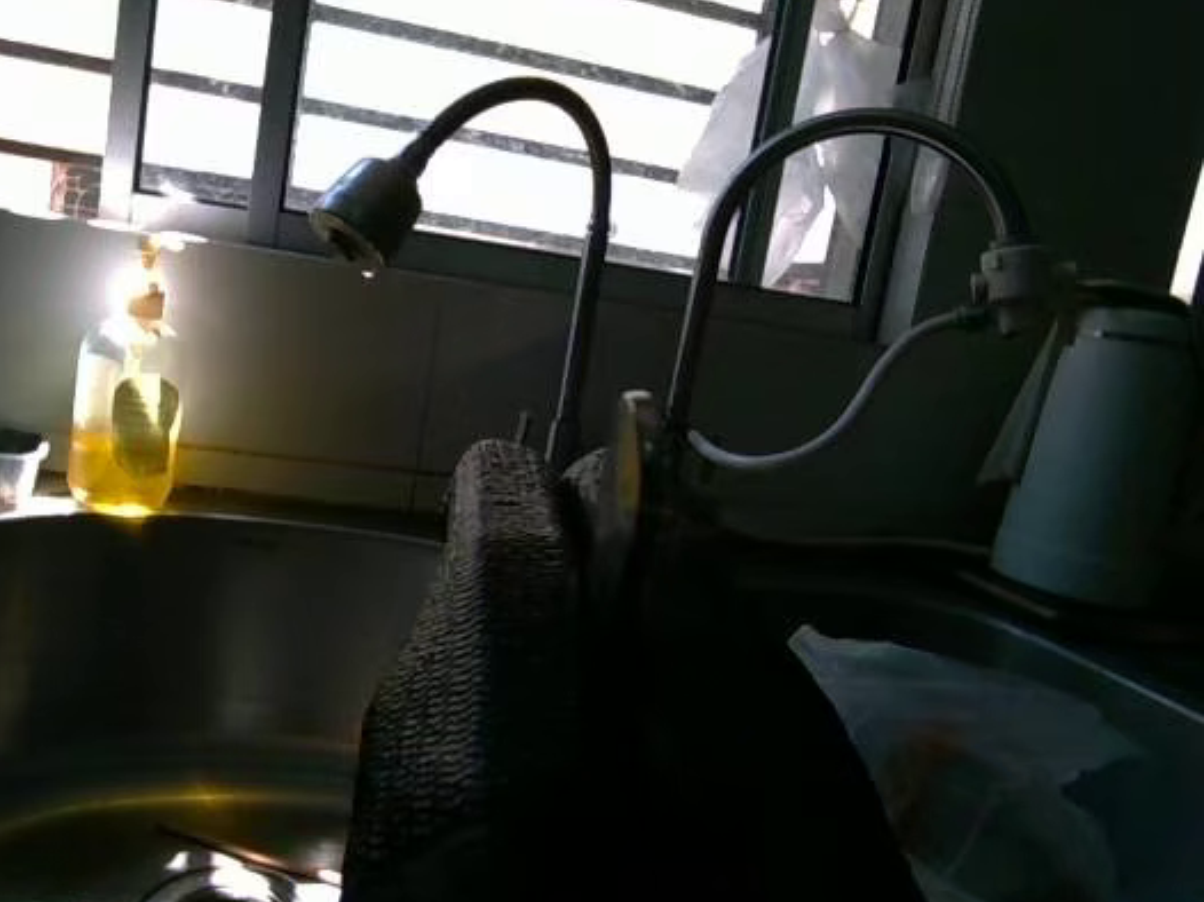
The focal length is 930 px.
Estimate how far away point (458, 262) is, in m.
0.77
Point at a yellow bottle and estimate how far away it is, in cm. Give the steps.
Position in the image: (129, 401)
Edges: (117, 514), (142, 245)
Apparent size = √((142 − 117)² + (514 − 245)²) = 270 px
True size ≈ 19.5 cm
Distance = focal length × true size ÷ apparent size = 930 × 19.5 ÷ 270 = 67.2 cm
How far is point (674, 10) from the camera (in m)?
0.84
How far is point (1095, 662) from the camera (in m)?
0.63
